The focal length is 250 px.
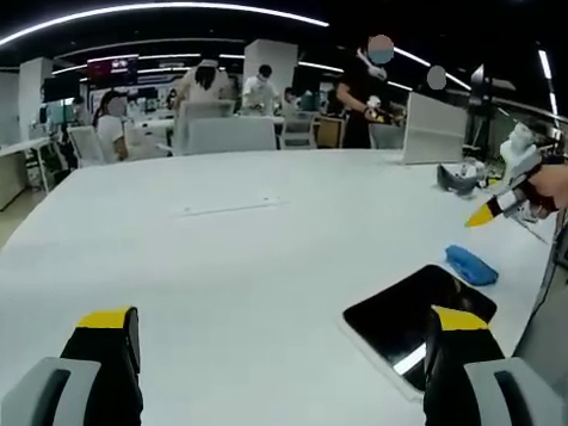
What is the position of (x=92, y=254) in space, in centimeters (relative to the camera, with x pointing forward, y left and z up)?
(38.7, 37.5, -8.3)

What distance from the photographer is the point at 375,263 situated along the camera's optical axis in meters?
0.42

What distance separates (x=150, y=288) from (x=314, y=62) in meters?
5.28

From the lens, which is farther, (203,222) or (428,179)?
(428,179)

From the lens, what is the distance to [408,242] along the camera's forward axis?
0.48 meters

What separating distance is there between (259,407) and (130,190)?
771 mm

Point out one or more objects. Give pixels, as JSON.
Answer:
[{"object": "mirror", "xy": [411, 315]}]

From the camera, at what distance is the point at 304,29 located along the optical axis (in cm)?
394.4

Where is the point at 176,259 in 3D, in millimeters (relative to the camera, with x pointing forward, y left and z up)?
(406, 187, -81)

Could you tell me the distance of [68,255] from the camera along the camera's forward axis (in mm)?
372

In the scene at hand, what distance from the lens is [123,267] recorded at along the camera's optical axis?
1.202 ft

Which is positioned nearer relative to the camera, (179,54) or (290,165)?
(290,165)

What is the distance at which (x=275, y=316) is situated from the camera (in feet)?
1.00

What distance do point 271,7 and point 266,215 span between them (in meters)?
4.09

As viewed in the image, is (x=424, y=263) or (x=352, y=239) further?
(x=352, y=239)

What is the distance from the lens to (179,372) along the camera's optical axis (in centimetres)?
21.3

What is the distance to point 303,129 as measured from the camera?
318.9 cm

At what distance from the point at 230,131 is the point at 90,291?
107.6 centimetres
